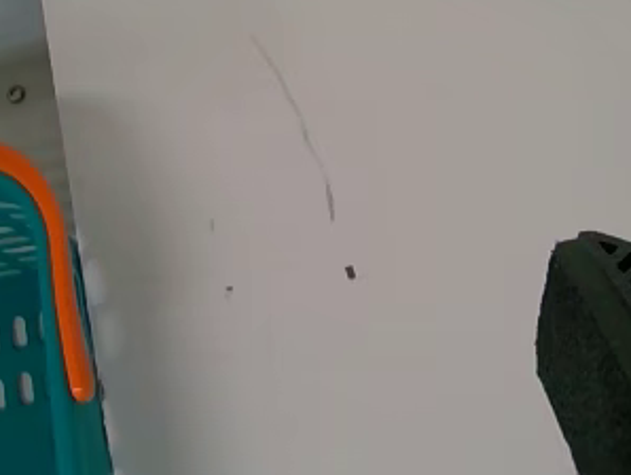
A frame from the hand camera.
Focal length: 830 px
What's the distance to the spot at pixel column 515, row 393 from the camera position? 37.0 cm.
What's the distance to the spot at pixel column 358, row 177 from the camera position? 39.5 cm.
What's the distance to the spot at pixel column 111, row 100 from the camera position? 41.8 cm.
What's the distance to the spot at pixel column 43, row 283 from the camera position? 34.2 cm.
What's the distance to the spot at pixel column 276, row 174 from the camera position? 40.0 cm.
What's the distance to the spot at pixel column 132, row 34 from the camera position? 42.3 cm.
